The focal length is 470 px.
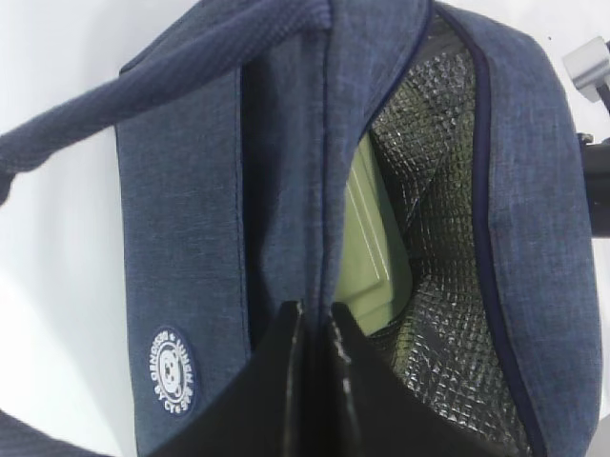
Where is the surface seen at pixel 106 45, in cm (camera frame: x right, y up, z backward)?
(-11.8, 9.9, -28.0)

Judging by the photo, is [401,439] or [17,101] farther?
[17,101]

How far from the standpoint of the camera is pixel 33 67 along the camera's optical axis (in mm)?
258

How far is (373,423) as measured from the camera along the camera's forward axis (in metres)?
0.068

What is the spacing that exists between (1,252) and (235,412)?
0.750 ft

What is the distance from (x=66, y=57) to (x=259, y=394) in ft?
0.847

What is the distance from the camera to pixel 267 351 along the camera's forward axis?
0.091 metres

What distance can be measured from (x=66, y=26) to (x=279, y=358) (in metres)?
0.260

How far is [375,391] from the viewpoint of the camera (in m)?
0.078

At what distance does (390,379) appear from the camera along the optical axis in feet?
0.269

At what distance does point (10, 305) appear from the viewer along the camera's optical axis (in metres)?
0.247

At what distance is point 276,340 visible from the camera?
0.095m

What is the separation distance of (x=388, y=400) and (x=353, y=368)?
1.1 cm

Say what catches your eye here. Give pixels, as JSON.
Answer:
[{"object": "lunch bag", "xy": [191, 220]}, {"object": "lunch box", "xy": [373, 238]}]

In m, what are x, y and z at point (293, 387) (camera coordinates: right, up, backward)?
(-0.002, -0.031, -0.084)

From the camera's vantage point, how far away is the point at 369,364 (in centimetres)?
8.6
